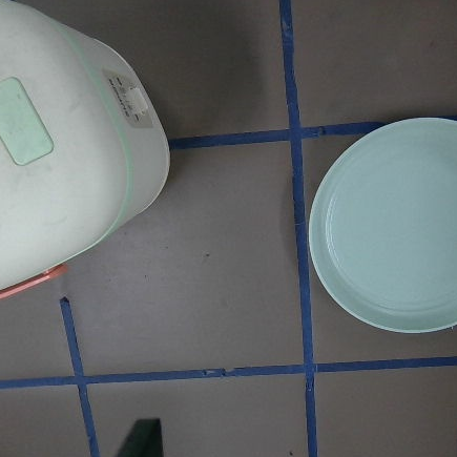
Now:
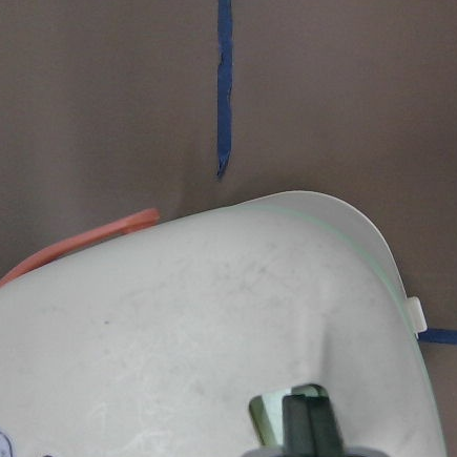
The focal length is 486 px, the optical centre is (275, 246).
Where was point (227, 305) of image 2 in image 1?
out of view
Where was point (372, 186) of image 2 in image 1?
[125, 36]
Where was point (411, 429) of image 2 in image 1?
[75, 101]
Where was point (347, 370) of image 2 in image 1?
[29, 67]
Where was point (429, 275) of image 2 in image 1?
[176, 98]
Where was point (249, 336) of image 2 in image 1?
out of view
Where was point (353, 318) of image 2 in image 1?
[28, 38]
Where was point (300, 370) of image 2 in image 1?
[3, 70]
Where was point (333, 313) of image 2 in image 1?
[15, 36]
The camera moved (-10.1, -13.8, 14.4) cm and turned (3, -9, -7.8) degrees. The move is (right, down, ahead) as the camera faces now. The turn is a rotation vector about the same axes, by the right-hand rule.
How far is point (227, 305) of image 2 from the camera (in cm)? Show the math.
In image 1: out of view, so can't triangulate
Estimated depth ~ 15.1 cm
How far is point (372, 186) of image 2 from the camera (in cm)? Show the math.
In image 1: (125, 36)
Lens distortion: small
Corrected for the turn = (125, 36) rotated by (-3, 9, 7.8) degrees = (234, 59)
Shift in x = 234 - 372 = -138 px
Pixels from centre = 234 - 275 = -41 px
Depth = (focal length * move right - pixels from centre * move ahead) / shift = (486 * (-10.1) - (-41) * 14.4) / (-138) = (-4908.6 - (-590.4)) / (-138) = -4318.2 / (-138) = 31.3 cm
